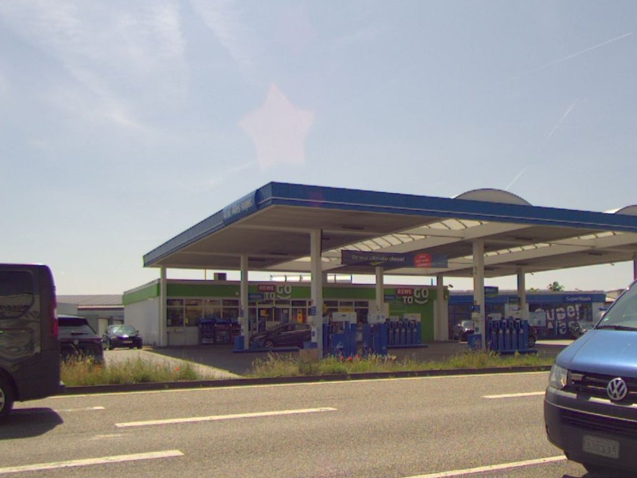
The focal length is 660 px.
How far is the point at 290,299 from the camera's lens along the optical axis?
4266 centimetres

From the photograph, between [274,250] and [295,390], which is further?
[274,250]

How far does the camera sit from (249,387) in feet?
33.8

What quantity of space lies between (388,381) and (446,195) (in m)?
13.3

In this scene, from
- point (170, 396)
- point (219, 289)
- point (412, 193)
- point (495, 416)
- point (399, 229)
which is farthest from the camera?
point (219, 289)

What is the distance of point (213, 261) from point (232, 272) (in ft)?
26.0

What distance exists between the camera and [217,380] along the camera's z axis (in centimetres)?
1115

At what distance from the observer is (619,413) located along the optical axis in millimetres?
5743

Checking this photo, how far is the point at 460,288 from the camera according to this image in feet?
182

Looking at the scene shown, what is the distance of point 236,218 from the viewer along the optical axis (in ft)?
88.3

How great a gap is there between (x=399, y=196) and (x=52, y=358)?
15.9 meters

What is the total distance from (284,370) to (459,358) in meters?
4.60

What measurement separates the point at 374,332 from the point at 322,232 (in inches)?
244

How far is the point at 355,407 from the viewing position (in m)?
8.60

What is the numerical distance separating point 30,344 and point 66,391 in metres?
0.79

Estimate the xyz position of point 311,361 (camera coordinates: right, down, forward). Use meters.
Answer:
(-0.14, 2.42, 13.47)

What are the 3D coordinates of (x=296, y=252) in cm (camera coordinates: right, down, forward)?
(-138, 83, 4209)

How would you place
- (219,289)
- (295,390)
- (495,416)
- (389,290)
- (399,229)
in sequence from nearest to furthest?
(495,416), (295,390), (399,229), (389,290), (219,289)

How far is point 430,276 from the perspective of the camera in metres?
47.3

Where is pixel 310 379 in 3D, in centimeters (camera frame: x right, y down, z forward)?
(-14, 239, 1155)

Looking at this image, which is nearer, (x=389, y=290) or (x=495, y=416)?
(x=495, y=416)

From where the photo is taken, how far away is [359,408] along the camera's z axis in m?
8.55
